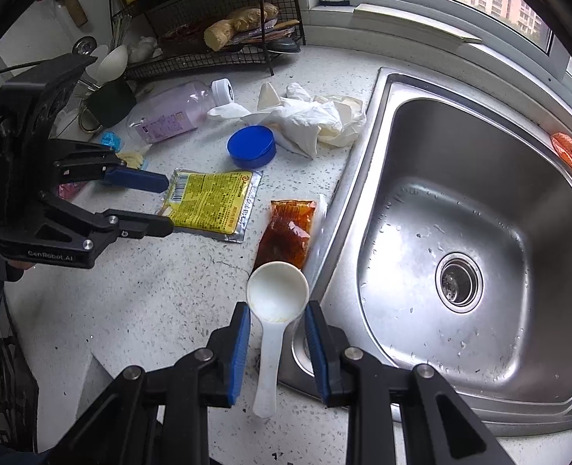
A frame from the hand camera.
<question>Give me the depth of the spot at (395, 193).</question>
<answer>39.0 cm</answer>
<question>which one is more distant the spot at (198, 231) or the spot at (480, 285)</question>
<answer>The spot at (480, 285)</answer>
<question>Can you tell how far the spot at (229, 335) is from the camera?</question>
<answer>8.7 cm</answer>
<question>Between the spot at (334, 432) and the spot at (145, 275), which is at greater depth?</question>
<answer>The spot at (145, 275)</answer>
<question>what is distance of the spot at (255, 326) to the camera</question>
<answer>14.7 cm</answer>
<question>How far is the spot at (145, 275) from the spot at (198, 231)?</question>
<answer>6.2 cm</answer>
